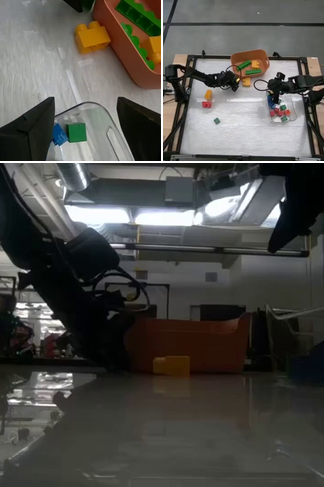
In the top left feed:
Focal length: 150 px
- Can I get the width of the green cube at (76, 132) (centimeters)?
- Maybe 3.4 cm.
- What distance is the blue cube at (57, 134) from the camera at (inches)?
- Close to 9.7 in.
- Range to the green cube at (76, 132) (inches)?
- About 10.0 in.
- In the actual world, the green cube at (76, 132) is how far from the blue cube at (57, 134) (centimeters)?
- Best guess: 3.4 cm.
